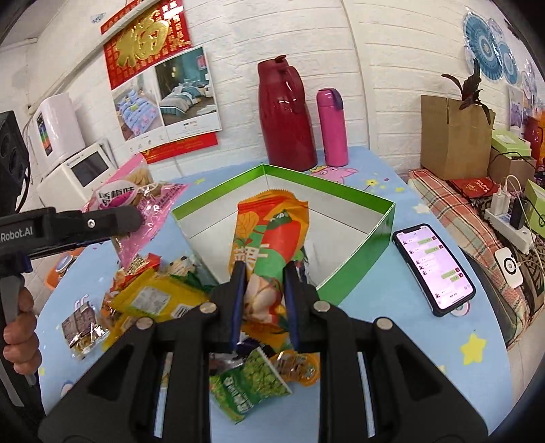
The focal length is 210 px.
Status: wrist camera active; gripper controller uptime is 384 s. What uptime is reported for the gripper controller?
384 s

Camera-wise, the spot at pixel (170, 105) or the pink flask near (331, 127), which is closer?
The pink flask near (331, 127) sits closer.

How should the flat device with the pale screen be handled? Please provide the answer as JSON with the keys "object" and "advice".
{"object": "flat device with a pale screen", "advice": "Grip it gently by its edges, avoid pressing on the screen, and do not drop it."}

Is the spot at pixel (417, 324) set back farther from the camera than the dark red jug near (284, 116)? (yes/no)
No

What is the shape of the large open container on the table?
The container is rectangular.

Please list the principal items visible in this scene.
The scene contains an open box, assorted shiny packets, a flat device with a pale screen, a large jug-like flask, a slim bottle, a cardboard box and wall posters.

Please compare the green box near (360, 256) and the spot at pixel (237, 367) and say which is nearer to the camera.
Should be the spot at pixel (237, 367).

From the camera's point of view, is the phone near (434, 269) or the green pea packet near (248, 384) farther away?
The phone is deeper.

